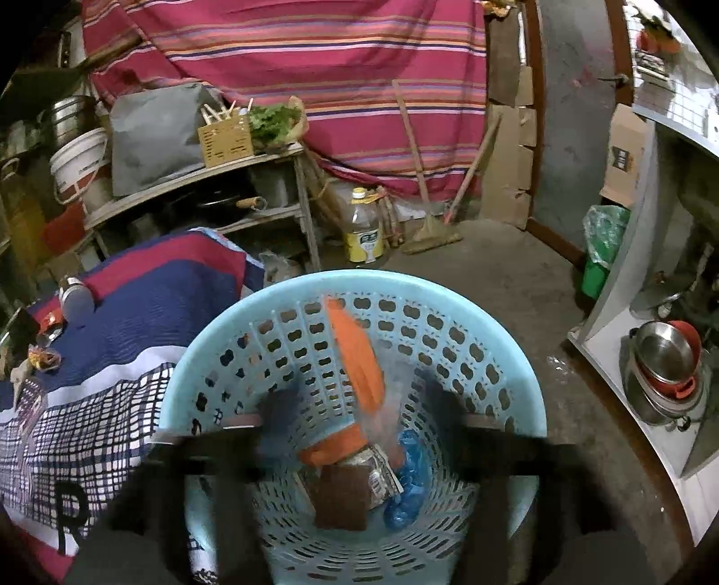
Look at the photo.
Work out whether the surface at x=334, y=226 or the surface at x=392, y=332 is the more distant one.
surface at x=334, y=226
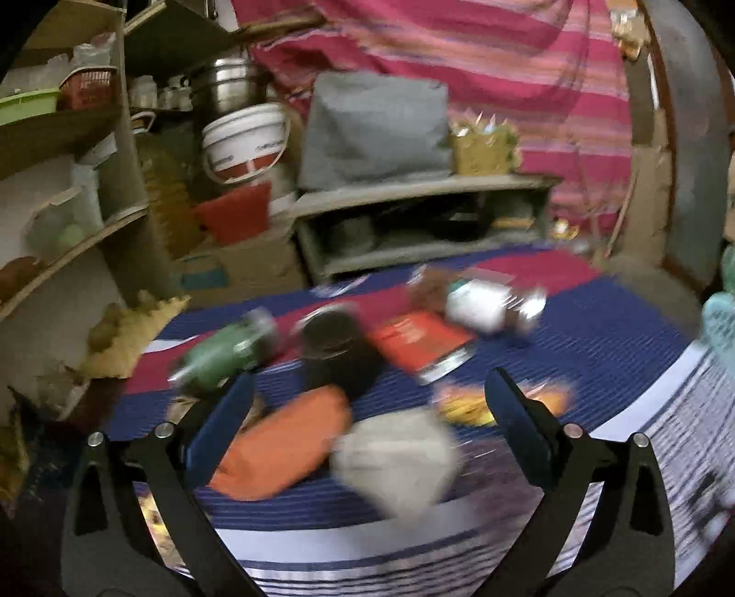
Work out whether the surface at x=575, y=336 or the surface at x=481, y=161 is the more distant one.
surface at x=481, y=161
